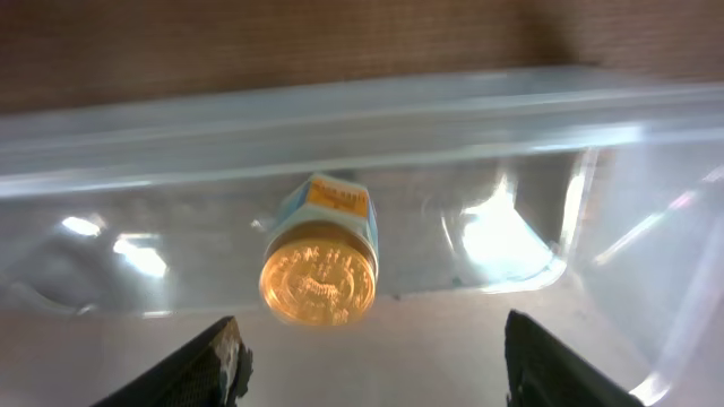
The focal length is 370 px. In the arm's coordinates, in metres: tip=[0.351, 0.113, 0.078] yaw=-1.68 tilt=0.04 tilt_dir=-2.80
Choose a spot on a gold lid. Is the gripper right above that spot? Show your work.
Gold lid: pixel (318, 283)
Spot straight below the gripper: (357, 268)
Offset right in the picture ≈ -0.012 m
Offset up in the picture ≈ -0.005 m
Picture right, in the arm's axes = (cos(yaw), sin(yaw)) = (cos(-1.68), sin(-1.68)) = (-0.109, -0.994)
Picture up, in the arm's axes = (-sin(yaw), cos(yaw)) = (0.994, -0.109)
Move = offset right × picture right + offset up × picture up = -0.012 × (-0.109, -0.994) + (-0.005) × (0.994, -0.109) = (-0.004, 0.012) m
Goal = tip + move = (0.351, 0.113) + (-0.004, 0.012) = (0.347, 0.125) m
Distance to move = √((-0.004)² + 0.012²) = 0.013 m
Lined up (within 0.02 m)? 0.013 < 0.02, so yes
